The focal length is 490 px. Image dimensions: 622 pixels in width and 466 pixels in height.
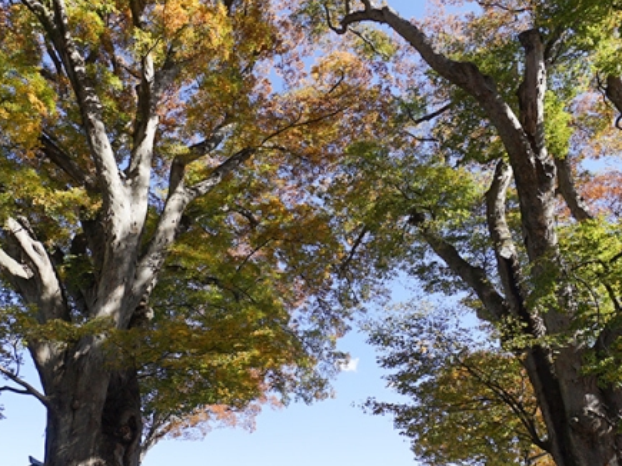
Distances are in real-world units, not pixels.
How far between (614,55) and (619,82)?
3.21 ft

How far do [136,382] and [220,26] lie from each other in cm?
619

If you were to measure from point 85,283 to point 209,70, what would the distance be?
190 inches

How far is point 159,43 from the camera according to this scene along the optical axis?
27.8ft

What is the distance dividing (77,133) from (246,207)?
387 cm

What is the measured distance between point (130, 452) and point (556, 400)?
5.91 metres

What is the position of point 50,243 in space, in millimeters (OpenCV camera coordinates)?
(-5029, 217, 9088)

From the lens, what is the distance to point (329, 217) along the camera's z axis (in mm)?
11354

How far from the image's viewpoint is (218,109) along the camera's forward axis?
33.7 ft

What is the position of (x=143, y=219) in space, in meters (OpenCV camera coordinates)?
(-2.83, -0.21, 8.04)

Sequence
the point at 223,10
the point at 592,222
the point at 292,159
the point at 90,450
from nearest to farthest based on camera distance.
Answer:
1. the point at 90,450
2. the point at 592,222
3. the point at 223,10
4. the point at 292,159

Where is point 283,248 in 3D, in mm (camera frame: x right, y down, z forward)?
(-666, 367, 11181)

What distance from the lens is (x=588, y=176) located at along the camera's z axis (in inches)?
514

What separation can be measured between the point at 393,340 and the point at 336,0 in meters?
8.28

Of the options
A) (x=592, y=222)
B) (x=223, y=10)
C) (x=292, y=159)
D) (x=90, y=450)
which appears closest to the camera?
(x=90, y=450)

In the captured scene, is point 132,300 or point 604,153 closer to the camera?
point 132,300

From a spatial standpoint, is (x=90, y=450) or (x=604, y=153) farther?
(x=604, y=153)

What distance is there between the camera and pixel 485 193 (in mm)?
10400

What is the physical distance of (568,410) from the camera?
20.9ft

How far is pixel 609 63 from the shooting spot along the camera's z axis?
8.42m

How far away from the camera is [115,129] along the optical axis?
10.5 metres

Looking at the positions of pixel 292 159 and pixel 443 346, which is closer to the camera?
pixel 443 346

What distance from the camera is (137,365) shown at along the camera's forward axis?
6.81 m
